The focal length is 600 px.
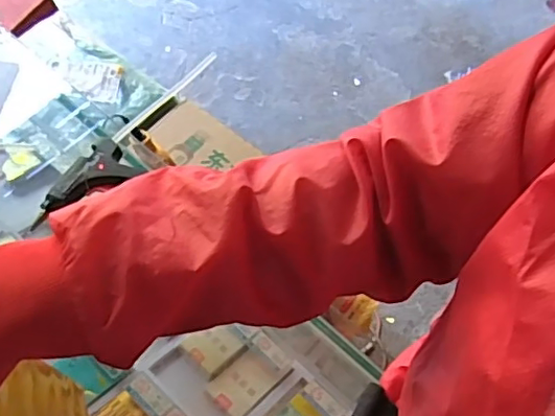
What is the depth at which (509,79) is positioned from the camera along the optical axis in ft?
0.942

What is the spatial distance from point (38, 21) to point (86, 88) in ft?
0.540

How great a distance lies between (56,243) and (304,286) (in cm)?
12.9

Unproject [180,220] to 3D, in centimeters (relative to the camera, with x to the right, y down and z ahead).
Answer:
(-4.9, 0.6, 30.2)

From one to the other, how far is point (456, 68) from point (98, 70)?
109.5cm

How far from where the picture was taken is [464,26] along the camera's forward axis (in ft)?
5.807

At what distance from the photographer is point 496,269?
0.261m

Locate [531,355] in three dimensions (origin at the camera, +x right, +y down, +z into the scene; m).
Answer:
(0.097, 0.057, 0.230)

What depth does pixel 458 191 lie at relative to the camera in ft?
0.963

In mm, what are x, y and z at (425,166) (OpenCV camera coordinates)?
(73, -20, 298)

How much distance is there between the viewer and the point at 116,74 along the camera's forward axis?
3.165 ft

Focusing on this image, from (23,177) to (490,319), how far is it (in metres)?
0.709

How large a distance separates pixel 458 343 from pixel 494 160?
88mm

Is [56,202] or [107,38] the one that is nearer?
[56,202]

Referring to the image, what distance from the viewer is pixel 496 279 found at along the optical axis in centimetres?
26.0

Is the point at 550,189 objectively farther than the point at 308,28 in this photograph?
No

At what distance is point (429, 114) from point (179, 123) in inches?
26.09

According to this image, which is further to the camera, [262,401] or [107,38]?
[107,38]

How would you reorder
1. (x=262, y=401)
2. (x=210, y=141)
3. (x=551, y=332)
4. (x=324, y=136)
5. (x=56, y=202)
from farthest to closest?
(x=324, y=136), (x=210, y=141), (x=262, y=401), (x=56, y=202), (x=551, y=332)

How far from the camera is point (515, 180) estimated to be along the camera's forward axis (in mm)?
274

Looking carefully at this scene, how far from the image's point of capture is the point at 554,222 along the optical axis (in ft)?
0.776

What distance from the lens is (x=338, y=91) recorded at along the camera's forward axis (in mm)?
1681

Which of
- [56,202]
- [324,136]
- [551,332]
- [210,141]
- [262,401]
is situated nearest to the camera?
[551,332]
